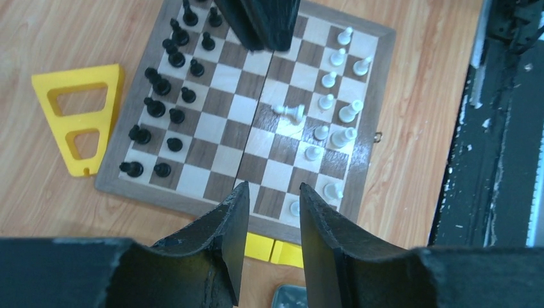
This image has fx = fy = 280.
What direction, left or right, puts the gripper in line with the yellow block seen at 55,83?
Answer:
left
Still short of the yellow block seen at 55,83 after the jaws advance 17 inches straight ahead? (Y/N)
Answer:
N
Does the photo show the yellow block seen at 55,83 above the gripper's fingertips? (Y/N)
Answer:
Y
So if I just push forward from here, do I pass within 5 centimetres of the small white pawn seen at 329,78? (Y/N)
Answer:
N
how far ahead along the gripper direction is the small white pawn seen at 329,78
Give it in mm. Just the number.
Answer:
199
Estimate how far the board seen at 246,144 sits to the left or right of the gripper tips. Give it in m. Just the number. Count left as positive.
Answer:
0.033
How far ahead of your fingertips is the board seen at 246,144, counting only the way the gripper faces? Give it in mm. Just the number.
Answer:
127
